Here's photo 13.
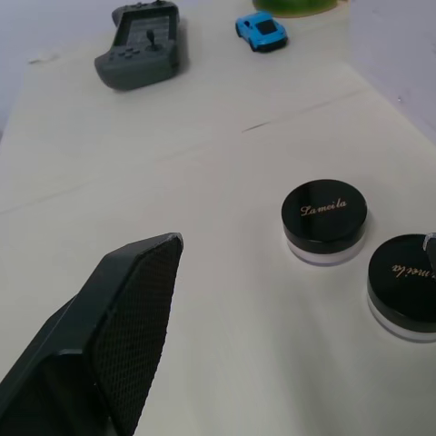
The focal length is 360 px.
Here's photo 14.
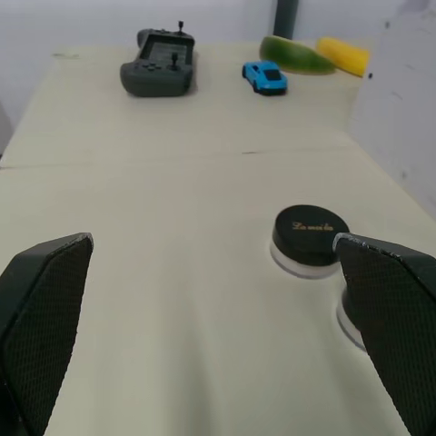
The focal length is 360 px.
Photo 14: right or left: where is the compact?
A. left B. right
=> B
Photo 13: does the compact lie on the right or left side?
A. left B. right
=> B
